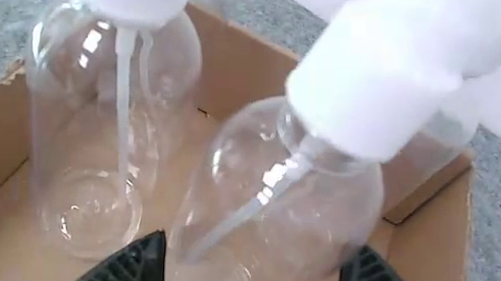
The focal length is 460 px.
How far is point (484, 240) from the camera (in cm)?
23.7
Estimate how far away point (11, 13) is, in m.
0.233
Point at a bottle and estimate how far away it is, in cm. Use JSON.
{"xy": [114, 60], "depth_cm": 10.5}
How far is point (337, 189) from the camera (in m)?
0.095
